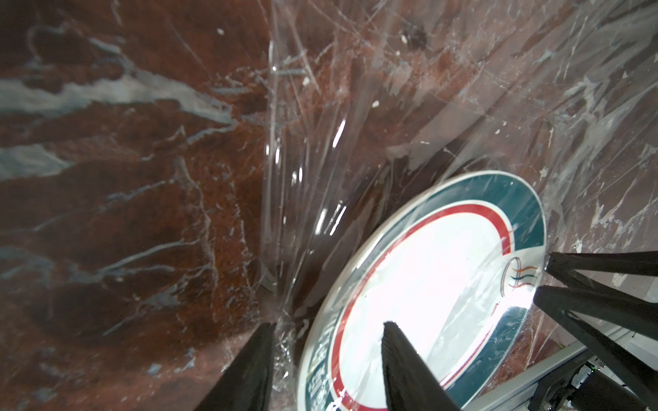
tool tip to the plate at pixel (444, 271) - 0.082 metres
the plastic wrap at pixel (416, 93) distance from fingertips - 0.104 metres
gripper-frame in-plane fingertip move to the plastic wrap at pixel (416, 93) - right: 0.039 metres; up: 0.083 metres
